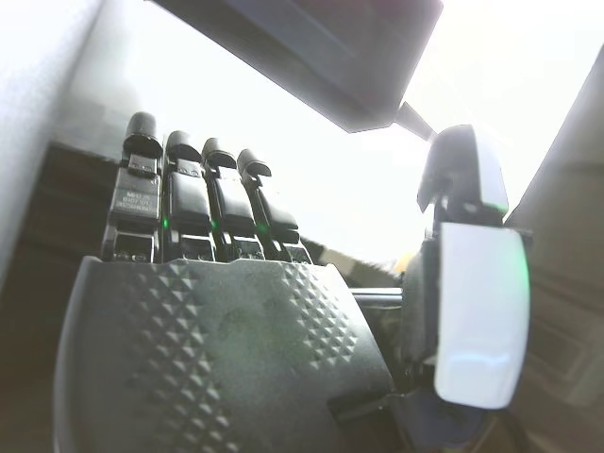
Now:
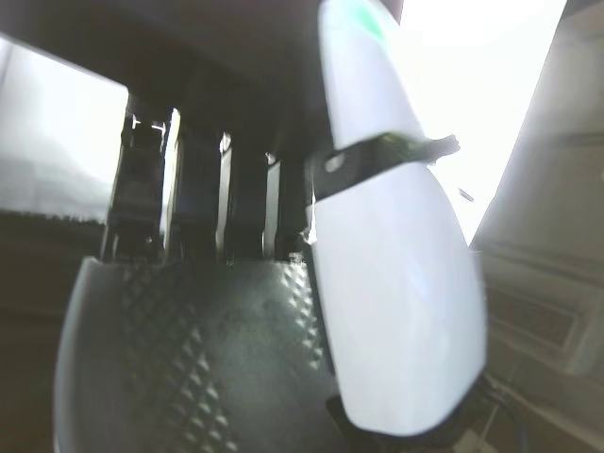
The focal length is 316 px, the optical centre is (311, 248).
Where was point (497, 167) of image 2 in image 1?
[524, 179]
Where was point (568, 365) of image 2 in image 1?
[569, 394]
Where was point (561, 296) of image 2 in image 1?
[571, 324]
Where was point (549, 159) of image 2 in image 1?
[577, 186]
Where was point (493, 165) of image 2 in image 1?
[519, 177]
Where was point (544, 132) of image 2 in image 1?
[575, 158]
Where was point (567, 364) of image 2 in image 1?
[568, 393]
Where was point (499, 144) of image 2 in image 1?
[528, 158]
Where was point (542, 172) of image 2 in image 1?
[568, 198]
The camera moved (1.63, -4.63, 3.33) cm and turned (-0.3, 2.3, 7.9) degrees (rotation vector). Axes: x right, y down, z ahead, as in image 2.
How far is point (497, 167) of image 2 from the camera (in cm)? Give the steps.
Same point in image 1: (524, 179)
Lens distortion: small
Without the rotation = (524, 179) rotated by (0.3, -2.3, -7.9) degrees = (495, 152)
Parallax in y = 152 - 167 = -15 px
Pixels from centre = 152 - 248 = -96 px
Depth = (focal length × move down - pixels from centre × move ahead) / parallax = (316 × (-4.63) - (-96) × 3.33) / (-15) = (-1463.08 - (-319.68)) / (-15) = -1143.4 / (-15) = 76.2 cm
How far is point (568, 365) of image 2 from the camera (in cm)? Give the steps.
Same point in image 1: (569, 394)
Lens distortion: too large to triangulate
Depth ≈ 152.7 cm
